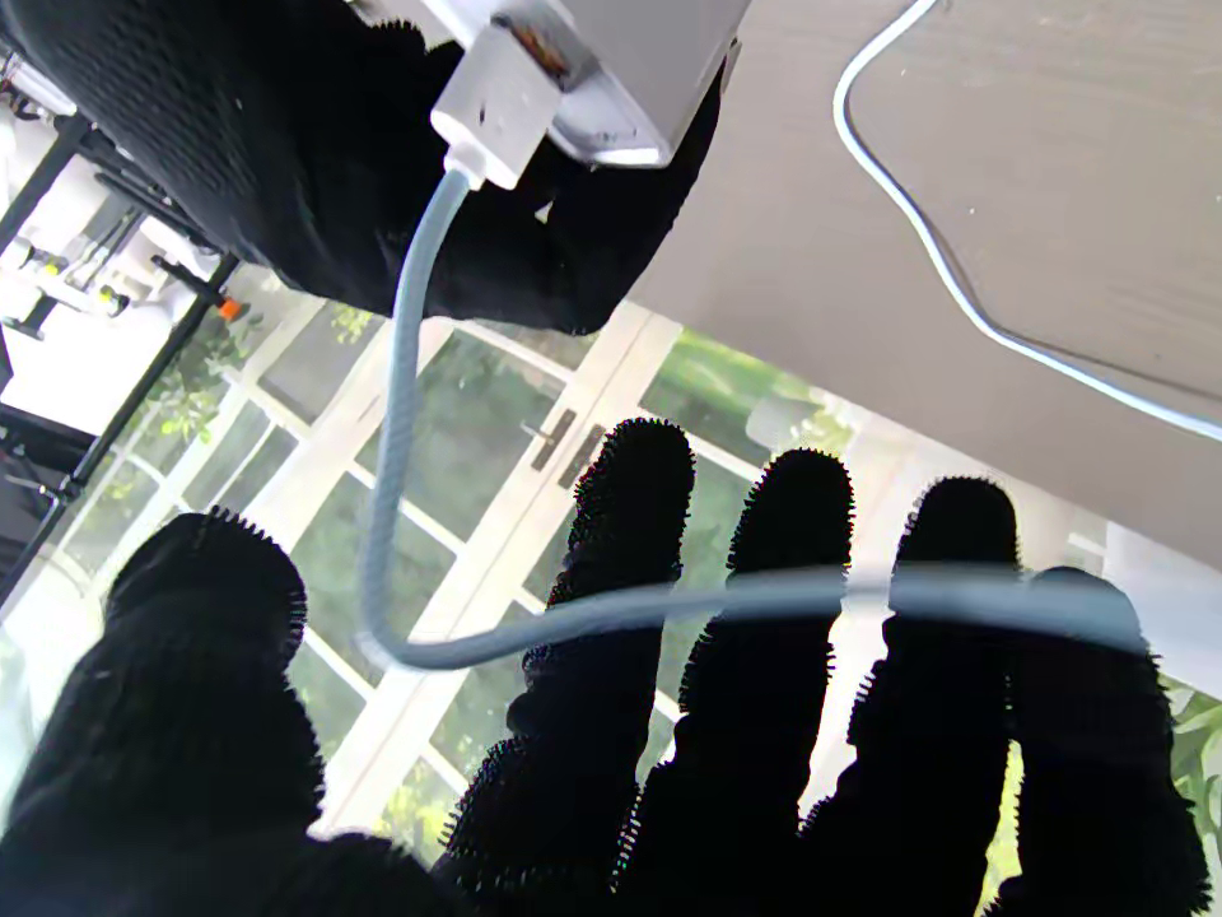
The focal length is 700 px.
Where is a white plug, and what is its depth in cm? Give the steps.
Pixel: (497, 106)
Endpoints: (458, 171), (529, 54)
Span in the image = √((529 − 458)² + (171 − 54)²) = 137 px
Actual span ≈ 2.0 cm
Distance from the camera = focal length × actual span / span in the image = 700 × 2.0 / 137 = 10.2 cm
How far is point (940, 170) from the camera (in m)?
0.27
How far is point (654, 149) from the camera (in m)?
0.12
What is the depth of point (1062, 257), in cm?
27.3
